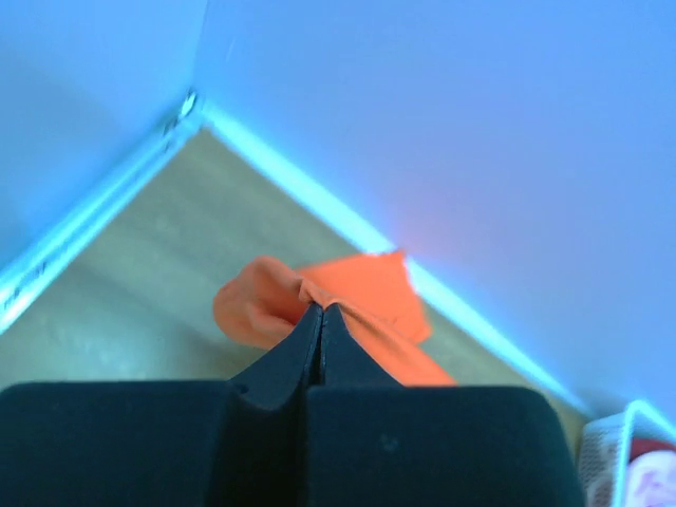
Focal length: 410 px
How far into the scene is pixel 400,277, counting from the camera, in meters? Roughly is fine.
Close to 0.67 meters.
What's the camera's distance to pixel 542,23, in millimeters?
I'd estimate 325 millimeters.
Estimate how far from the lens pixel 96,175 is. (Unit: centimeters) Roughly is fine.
Somewhere near 51 centimeters.
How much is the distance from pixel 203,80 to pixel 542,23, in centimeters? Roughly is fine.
42 centimeters
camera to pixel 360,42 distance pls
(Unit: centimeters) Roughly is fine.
Close to 41 centimeters.
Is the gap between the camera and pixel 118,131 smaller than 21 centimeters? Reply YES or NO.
NO
